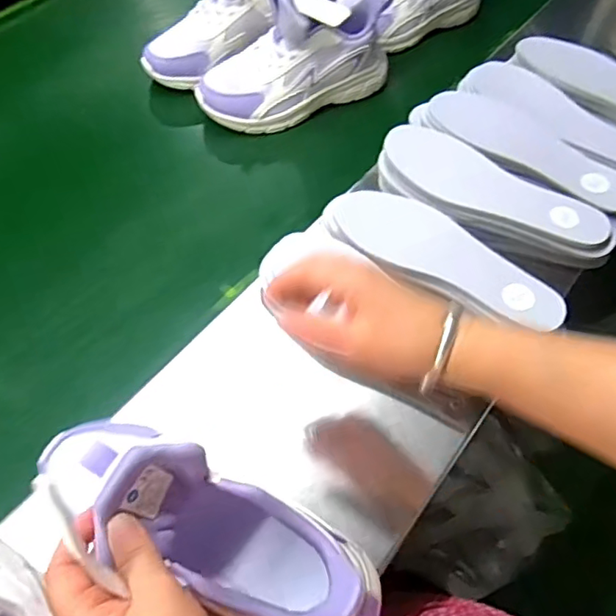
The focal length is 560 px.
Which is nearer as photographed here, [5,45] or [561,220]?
[561,220]

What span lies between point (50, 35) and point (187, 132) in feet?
1.126

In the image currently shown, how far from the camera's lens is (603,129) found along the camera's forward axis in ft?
1.924

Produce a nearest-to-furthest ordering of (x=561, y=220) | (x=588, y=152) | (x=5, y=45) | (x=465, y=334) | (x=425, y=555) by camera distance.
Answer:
(x=465, y=334) → (x=561, y=220) → (x=588, y=152) → (x=5, y=45) → (x=425, y=555)

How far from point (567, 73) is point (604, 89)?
0.147ft

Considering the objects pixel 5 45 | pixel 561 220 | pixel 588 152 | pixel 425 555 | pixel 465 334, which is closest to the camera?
pixel 465 334

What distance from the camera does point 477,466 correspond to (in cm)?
103.9

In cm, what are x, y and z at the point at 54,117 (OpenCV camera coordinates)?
(-31.3, -23.6, 70.1)

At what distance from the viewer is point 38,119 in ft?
2.319

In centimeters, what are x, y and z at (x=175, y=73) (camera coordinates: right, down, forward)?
(-15.6, -27.7, 66.3)

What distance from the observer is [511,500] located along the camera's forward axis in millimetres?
1019

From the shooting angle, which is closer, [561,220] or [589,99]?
[561,220]

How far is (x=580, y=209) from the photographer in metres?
0.507

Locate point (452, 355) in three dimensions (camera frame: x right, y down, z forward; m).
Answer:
(0.079, 0.026, 0.302)

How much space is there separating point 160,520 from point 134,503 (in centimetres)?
2.3

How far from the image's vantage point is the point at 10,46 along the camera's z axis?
78.9 centimetres

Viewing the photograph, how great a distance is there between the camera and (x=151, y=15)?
2.947ft

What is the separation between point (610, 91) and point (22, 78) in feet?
2.557

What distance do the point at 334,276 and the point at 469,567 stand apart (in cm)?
89.0

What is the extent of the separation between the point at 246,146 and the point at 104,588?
50.2cm

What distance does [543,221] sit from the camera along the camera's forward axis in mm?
503

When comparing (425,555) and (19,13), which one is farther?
(425,555)

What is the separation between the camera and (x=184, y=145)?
2.120ft
